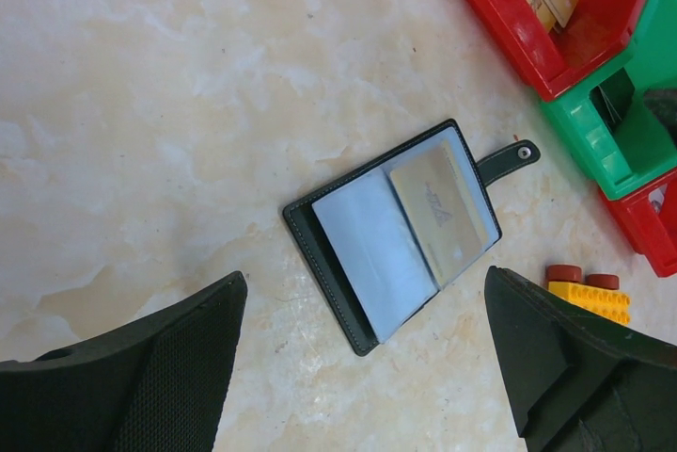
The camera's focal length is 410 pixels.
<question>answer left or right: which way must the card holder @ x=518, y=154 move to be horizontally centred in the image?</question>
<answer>left</answer>
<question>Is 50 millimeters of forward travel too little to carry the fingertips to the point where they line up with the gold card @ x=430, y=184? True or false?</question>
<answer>true</answer>
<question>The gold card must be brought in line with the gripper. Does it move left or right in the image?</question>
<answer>left</answer>
